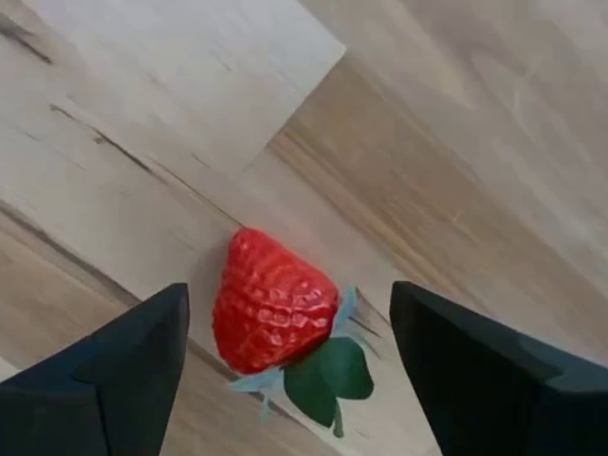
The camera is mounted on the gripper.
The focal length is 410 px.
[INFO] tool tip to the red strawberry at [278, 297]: 0.8 inches
